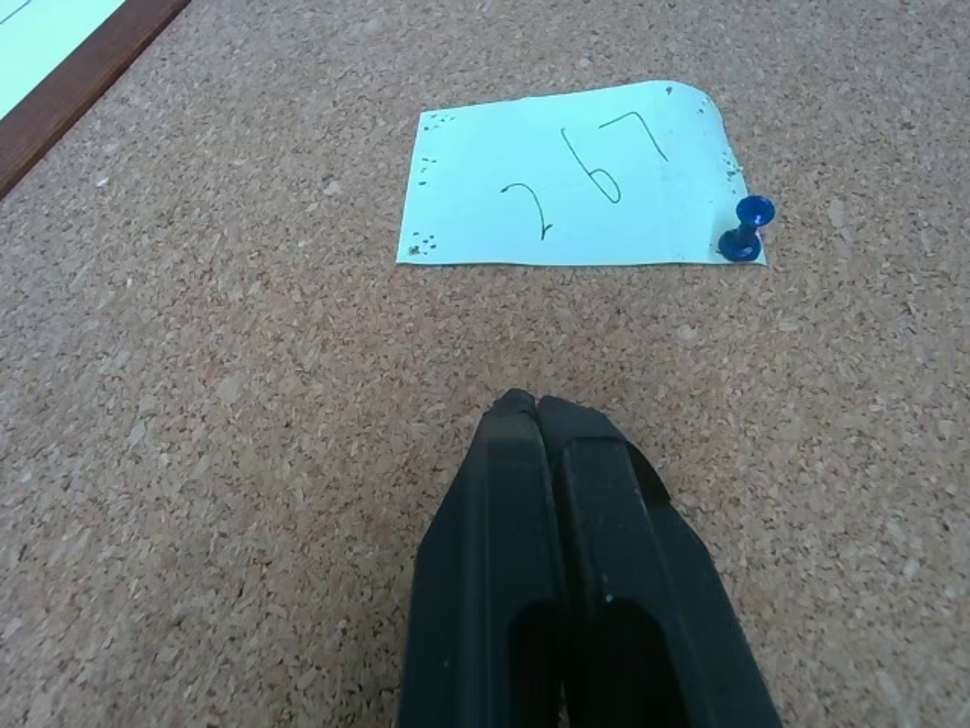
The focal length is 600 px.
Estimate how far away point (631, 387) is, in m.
0.11
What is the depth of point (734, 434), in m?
0.10
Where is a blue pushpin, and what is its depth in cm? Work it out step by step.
Position in the image: (738, 243)
Edge pixels: (734, 262), (758, 197)
Apparent size = √((758 − 734)² + (262 − 197)²) = 69 px
Actual size ≈ 1.3 cm
Distance = focal length × actual size ÷ apparent size = 600 × 1.3 ÷ 69 = 11.3 cm
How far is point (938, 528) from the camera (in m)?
0.09
